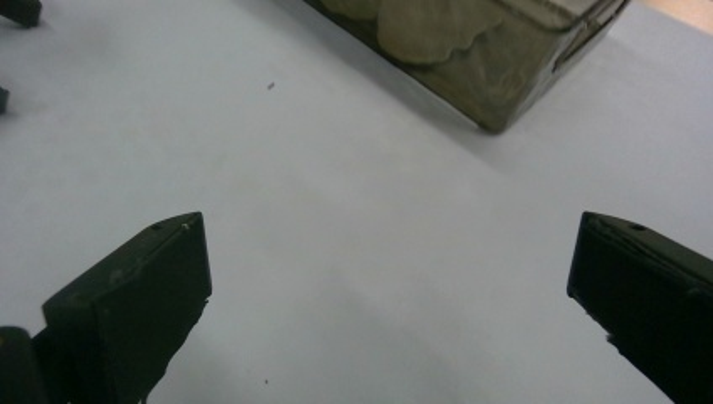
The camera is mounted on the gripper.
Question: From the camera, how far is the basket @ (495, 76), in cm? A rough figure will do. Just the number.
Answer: 19

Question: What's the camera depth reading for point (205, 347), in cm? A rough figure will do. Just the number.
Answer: 17

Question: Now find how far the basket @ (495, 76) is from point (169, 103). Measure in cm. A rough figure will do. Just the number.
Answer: 20

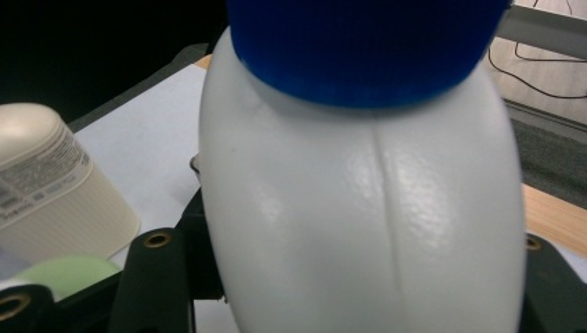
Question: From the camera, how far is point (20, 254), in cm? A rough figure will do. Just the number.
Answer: 27

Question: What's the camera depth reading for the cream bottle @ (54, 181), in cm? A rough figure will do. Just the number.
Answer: 24

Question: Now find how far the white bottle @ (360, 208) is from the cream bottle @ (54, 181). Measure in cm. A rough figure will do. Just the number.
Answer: 28

